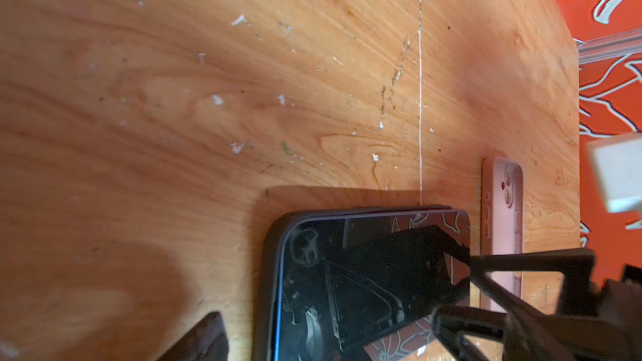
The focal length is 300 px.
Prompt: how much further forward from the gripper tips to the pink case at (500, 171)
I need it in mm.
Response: 194 millimeters.

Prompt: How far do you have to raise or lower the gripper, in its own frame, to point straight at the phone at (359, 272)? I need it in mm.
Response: 27 millimeters down.

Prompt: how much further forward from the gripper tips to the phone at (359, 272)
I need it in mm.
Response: 46 millimeters.

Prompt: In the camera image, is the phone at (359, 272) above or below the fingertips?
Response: Above.

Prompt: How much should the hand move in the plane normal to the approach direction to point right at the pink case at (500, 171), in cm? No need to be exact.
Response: 14 centimeters right, 6 centimeters down.

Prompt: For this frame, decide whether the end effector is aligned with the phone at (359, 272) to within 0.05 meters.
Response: Yes.

